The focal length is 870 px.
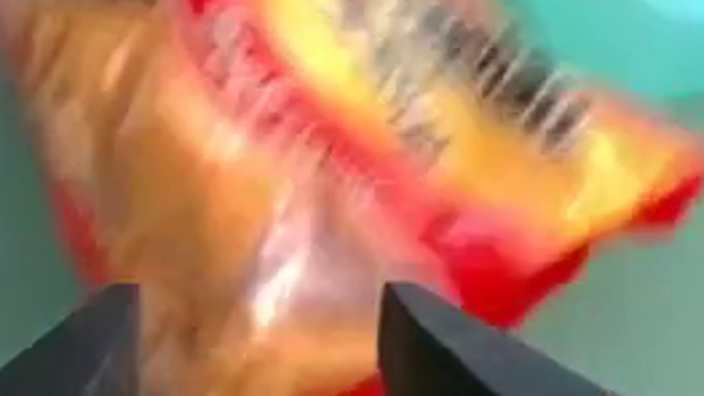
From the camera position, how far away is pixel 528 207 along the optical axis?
0.155 metres

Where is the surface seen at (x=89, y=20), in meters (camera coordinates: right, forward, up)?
(-0.047, 0.152, 0.032)

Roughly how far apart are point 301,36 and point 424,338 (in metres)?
0.078

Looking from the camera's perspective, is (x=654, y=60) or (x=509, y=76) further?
(x=654, y=60)

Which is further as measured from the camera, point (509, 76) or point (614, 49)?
point (614, 49)

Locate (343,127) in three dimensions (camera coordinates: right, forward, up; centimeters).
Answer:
(-0.2, 15.1, 1.2)

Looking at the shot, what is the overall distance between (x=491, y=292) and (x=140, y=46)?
72 mm

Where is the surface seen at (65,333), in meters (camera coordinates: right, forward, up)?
(-0.029, 0.086, -0.014)

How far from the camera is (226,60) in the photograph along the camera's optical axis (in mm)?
149

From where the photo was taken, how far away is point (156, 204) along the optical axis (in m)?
0.141

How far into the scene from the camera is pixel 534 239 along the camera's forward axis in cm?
15.2

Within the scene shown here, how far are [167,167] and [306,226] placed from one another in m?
0.024

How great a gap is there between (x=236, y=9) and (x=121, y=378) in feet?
0.287

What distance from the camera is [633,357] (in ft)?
0.656

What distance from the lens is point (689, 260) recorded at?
215 millimetres

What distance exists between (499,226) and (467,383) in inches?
2.71

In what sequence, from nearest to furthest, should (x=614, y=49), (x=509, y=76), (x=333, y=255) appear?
(x=333, y=255) < (x=509, y=76) < (x=614, y=49)

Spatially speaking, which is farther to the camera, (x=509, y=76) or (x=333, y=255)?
(x=509, y=76)

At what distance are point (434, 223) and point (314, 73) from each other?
1.30 inches

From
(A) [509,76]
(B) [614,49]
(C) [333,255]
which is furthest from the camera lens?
(B) [614,49]

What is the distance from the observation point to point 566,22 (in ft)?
0.710

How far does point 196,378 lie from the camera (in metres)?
0.134

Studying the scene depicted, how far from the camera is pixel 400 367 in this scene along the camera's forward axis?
0.103m
